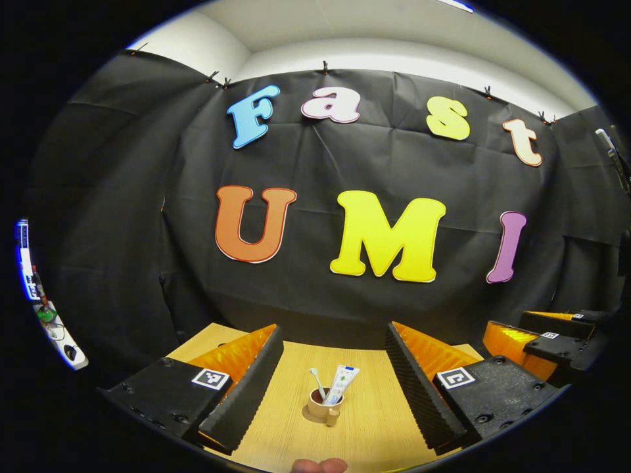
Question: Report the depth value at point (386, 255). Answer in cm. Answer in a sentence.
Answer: From where the picture was taken, point (386, 255) is about 59.3 cm away.

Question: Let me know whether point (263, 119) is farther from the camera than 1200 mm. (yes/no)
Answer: No.

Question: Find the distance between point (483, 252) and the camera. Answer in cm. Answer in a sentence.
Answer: Measured from the camera, point (483, 252) is 52.0 cm away.

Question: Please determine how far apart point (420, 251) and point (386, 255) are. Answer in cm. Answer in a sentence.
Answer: The distance separating point (420, 251) and point (386, 255) is roughly 10.8 cm.

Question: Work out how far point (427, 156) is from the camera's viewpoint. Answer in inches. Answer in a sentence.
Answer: Relative to the camera, point (427, 156) sits at a depth of 22.1 in.

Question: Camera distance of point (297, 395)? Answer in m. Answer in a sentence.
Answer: Looking through the camera, point (297, 395) is about 0.386 m away.

